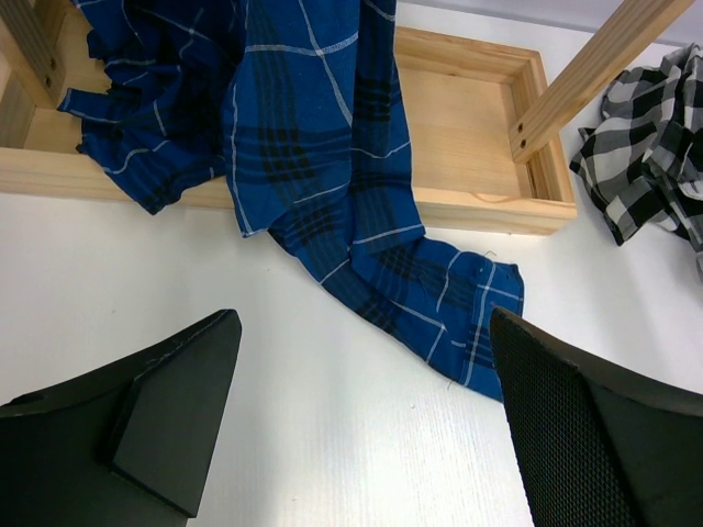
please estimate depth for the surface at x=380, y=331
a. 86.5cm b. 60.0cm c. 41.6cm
c.
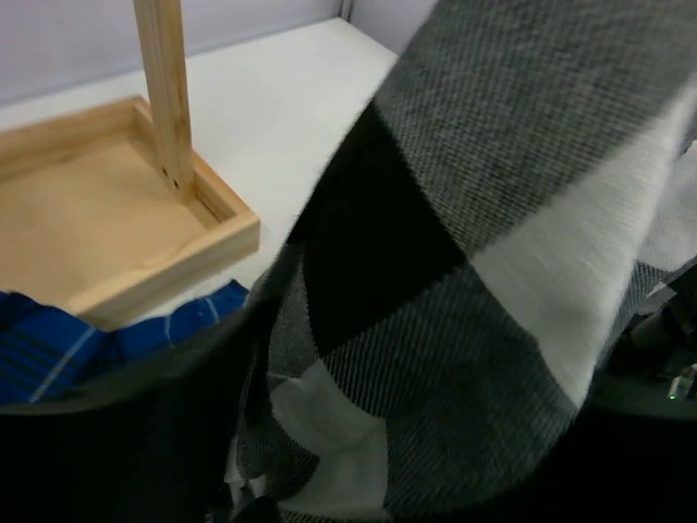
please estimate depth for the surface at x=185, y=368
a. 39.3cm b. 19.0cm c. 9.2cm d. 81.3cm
c.
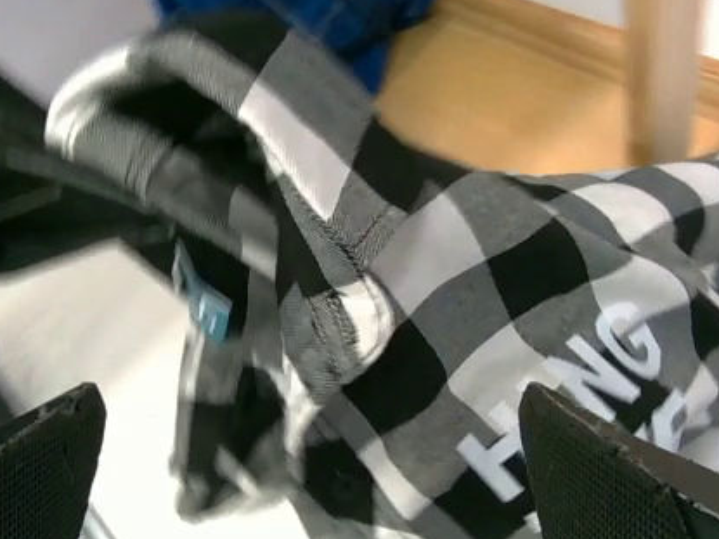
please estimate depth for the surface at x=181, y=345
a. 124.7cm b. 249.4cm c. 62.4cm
c.
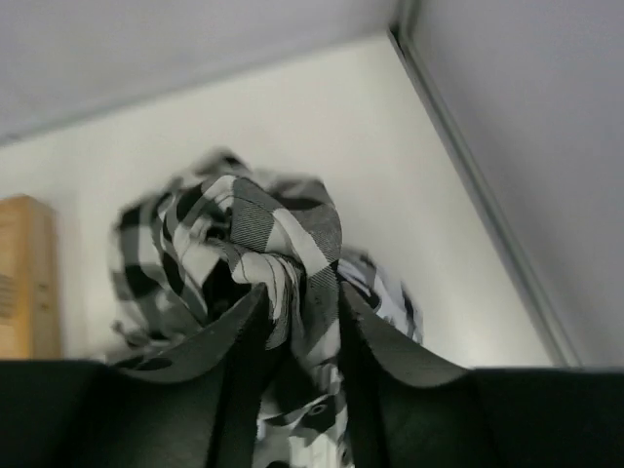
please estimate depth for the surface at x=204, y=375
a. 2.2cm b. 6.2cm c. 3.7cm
b.
